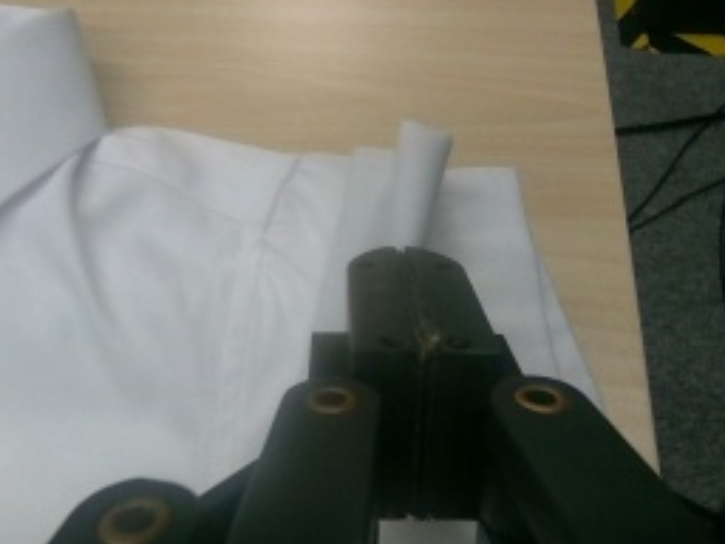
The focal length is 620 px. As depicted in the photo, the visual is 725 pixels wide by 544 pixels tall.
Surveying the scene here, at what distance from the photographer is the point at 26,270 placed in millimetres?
163

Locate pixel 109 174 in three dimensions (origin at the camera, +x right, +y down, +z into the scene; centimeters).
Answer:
(-7.4, -2.9, 17.7)

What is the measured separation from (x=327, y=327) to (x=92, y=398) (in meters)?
0.066

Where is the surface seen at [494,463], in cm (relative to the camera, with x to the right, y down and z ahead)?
(1.6, 2.4, 7.7)

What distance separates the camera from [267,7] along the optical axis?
227 millimetres

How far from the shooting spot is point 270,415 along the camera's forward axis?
6.27 inches

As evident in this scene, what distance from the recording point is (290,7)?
226mm

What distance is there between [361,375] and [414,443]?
0.039ft

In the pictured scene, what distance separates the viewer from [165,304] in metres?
0.168

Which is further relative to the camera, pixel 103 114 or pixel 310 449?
pixel 103 114

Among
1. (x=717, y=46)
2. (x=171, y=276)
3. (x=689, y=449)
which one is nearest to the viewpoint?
(x=171, y=276)

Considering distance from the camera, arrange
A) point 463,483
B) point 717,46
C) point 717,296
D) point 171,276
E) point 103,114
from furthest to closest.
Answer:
point 717,46
point 717,296
point 103,114
point 171,276
point 463,483

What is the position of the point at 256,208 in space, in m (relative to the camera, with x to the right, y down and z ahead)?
(-0.032, -0.019, 0.185)

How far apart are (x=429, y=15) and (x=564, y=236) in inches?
3.88

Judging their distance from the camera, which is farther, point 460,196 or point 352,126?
point 352,126

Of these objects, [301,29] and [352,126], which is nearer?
[352,126]

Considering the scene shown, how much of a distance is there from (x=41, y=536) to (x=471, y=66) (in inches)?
7.41

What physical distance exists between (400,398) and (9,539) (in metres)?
0.122

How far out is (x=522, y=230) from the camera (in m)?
0.172

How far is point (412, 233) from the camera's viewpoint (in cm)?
15.6

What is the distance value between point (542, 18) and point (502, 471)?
7.58 inches

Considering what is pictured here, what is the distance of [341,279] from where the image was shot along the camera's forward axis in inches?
6.58

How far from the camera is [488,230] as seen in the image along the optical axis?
172mm
